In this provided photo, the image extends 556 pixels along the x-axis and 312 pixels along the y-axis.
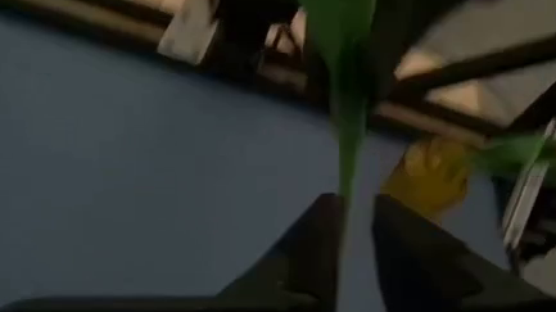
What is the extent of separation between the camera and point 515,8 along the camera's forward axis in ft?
8.62

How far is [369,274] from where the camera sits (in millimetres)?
406

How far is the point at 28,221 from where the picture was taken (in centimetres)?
36.4

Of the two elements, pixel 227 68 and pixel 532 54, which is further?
pixel 227 68

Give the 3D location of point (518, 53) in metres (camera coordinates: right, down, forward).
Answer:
(0.244, -0.104, 0.396)

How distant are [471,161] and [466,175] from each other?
0.02m

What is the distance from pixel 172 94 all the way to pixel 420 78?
0.28 m

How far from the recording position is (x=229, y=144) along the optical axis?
0.45 m

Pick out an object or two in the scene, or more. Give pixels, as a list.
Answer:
- thin stem (346, 185)

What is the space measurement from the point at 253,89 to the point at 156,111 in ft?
0.38

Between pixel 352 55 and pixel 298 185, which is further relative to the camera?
pixel 298 185

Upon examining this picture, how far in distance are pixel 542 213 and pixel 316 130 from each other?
1.192 ft

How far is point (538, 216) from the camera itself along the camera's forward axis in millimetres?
573

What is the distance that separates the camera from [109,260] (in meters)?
0.36

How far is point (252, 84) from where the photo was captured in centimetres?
49.9

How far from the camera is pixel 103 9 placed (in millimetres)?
503

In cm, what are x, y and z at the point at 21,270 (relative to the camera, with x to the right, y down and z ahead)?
(-19.6, 8.8, 34.3)
